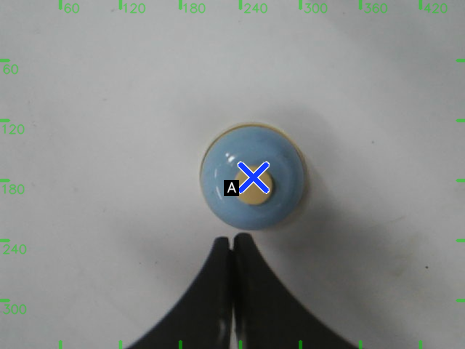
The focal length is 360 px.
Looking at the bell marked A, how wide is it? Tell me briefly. The width across the bell marked A works out to 59 mm.
